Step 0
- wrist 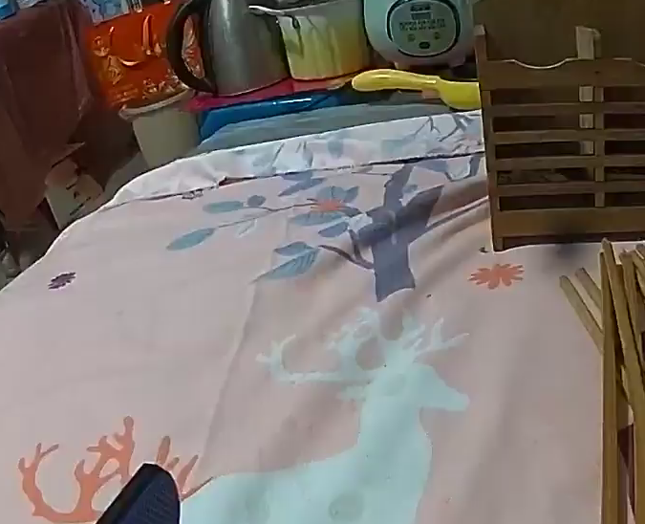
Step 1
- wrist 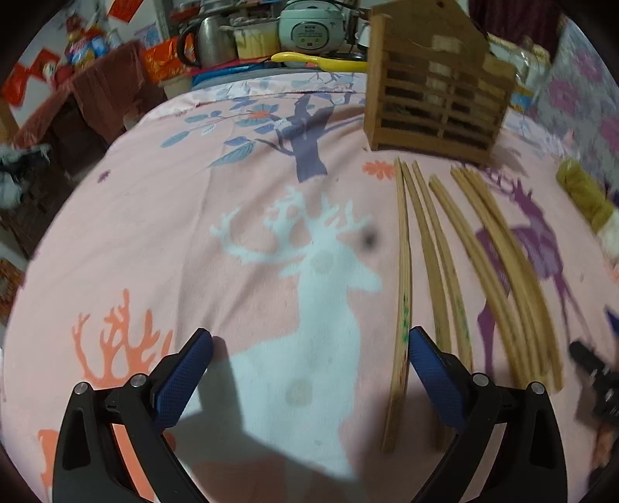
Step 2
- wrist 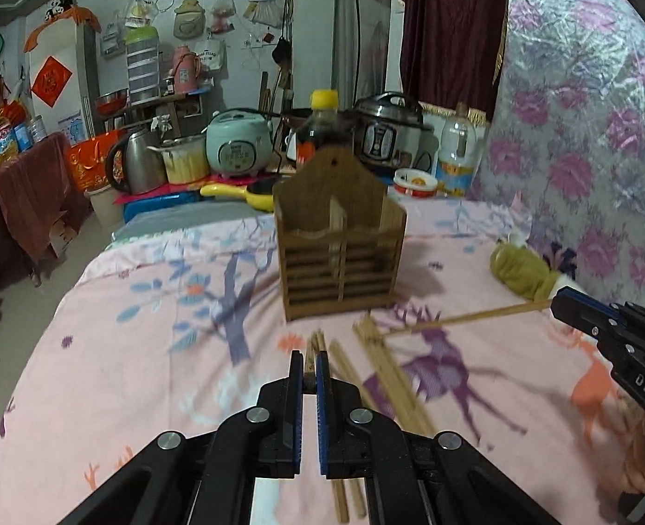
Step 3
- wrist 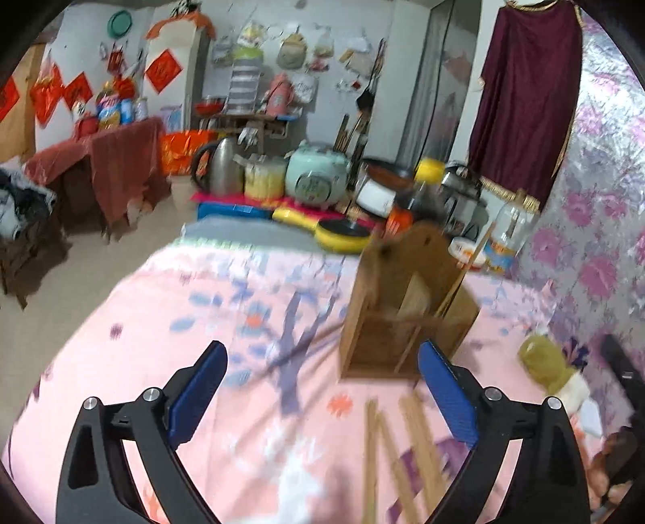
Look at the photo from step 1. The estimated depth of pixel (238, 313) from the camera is 11.7 cm.
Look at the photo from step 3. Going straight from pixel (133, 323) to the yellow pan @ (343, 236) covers 49.2 cm.
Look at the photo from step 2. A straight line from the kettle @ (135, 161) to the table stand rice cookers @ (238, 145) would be 36.2 cm long.
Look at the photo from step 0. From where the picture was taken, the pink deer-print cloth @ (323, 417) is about 24.8 cm away.
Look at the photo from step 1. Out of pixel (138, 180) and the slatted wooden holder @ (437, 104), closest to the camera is the slatted wooden holder @ (437, 104).
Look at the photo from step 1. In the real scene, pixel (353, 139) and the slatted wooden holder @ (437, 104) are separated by 9.4 cm, point to point.
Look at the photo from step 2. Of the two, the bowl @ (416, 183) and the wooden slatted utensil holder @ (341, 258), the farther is the bowl.
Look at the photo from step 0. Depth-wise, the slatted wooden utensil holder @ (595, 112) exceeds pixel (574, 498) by 12.8 cm.
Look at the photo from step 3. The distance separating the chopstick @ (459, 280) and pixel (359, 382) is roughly 18.3 cm.
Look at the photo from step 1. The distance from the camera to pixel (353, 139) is 21.3 cm.
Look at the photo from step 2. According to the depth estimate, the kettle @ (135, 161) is 75.0 cm from the camera.
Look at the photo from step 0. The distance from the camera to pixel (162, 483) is 10.5 cm.
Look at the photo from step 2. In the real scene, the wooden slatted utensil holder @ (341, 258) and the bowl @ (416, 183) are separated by 50.9 cm, point to point.
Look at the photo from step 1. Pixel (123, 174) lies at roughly 20.2 cm from the camera.
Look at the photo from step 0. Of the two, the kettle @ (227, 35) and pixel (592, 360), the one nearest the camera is pixel (592, 360).
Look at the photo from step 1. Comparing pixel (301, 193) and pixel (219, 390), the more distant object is pixel (301, 193).
